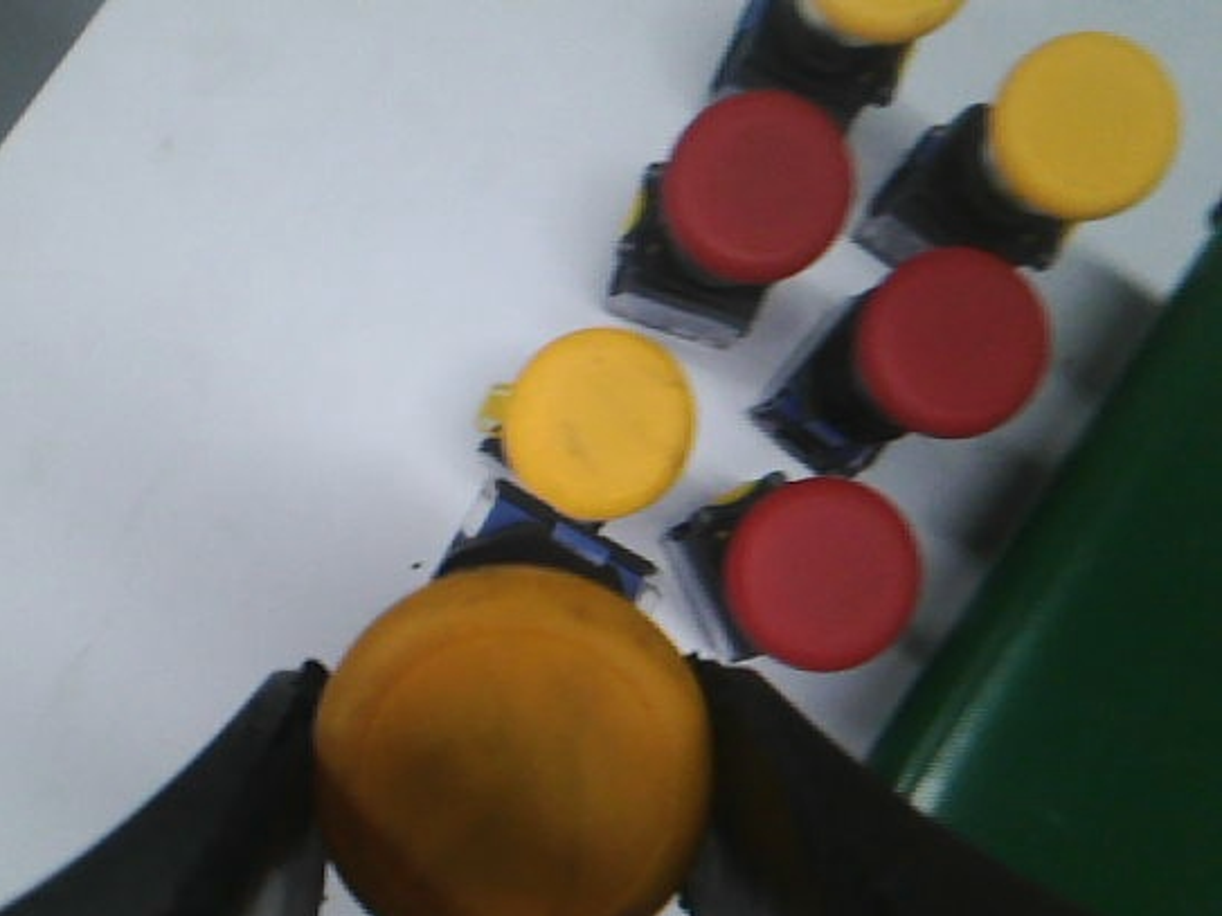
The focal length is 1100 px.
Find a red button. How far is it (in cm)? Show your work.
Location: (759, 169)
Endpoints: (714, 275), (801, 100)
Apparent size = √((801 − 714)² + (275 − 100)²) = 195 px
Real size ≈ 4.0 cm
Depth = focal length × real size ÷ apparent size = 1100 × 4.0 ÷ 195 = 22.6 cm
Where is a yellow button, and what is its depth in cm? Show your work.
Location: (514, 741)
Endpoints: (318, 767), (710, 767)
Apparent size = 710 − 318 = 392 px
Real size ≈ 3.9 cm
Depth = focal length × real size ÷ apparent size = 1100 × 3.9 ÷ 392 = 10.9 cm
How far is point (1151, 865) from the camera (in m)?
0.227
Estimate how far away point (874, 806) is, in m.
0.089
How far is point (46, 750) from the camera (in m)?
0.283
